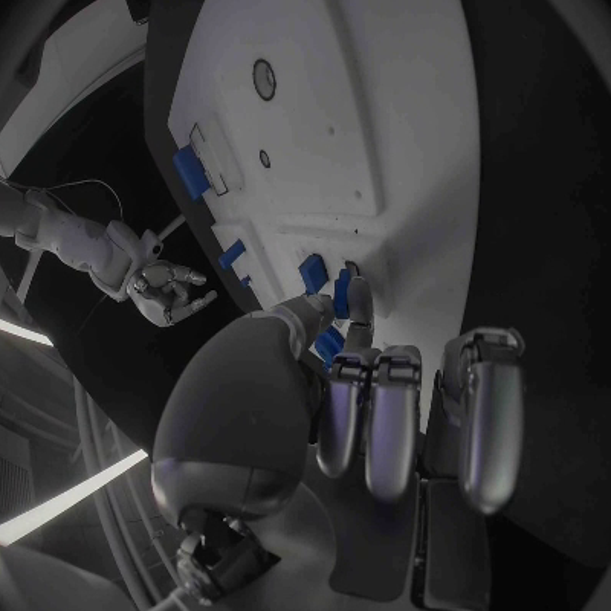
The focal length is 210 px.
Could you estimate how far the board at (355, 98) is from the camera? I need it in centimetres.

About 7.6 centimeters.

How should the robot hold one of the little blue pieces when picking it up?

Pinch it gently between the fingertips and avoid bumping the pieces next to it.

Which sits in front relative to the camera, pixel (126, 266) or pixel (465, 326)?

Pixel (465, 326).

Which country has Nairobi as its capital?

Kenya

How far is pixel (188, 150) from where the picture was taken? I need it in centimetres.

About 22.9 centimeters.

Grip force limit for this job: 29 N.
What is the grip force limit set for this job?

The grip force limit is 29 N.

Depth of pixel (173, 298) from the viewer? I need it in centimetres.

About 37.8 centimeters.

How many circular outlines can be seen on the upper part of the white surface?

Two

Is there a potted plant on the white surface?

No

